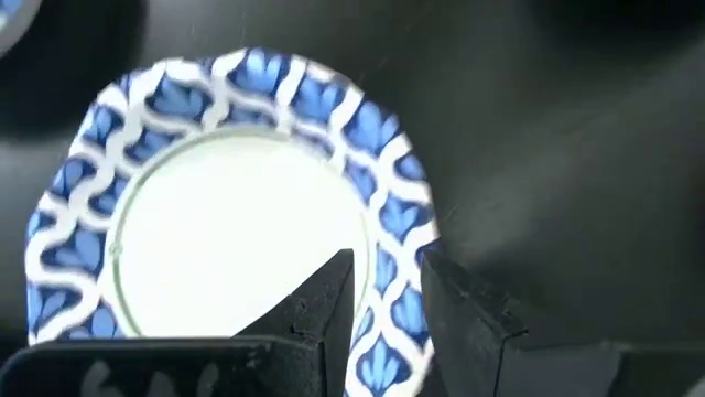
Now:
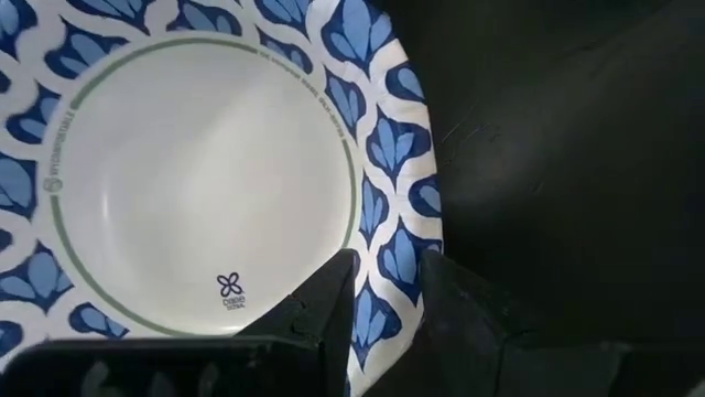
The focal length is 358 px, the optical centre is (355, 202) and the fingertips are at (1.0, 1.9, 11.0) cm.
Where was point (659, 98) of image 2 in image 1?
[631, 164]
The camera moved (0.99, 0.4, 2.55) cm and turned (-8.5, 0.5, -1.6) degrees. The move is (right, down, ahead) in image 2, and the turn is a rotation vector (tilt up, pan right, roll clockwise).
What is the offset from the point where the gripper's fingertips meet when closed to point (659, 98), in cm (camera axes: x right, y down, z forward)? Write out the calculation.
In image 1: (631, 164)
Lens distortion: small
Without the rotation = (631, 164) rotated by (8.5, -0.5, 1.6) degrees = (635, 117)
Disparity in x = 635 - 659 = -24 px
Pixels from centre = 635 - 355 = 280 px
Depth = (focal length × move right - pixels from centre × move ahead) / disparity = (358 × 0.99 - 280 × 2.55) / (-24) = (354.42 - 714) / (-24) = -359.58 / (-24) = 15.0 cm
Right of the camera ≈ 12.9 cm
Down from the camera ≈ -4.4 cm
From the fingertips = (right, down, depth) - fingertips = (12.9, -4.4, 15.0) - (1.0, 1.9, 11.0) = (11.9, -6.3, 4.0) cm
Between the fingers? no
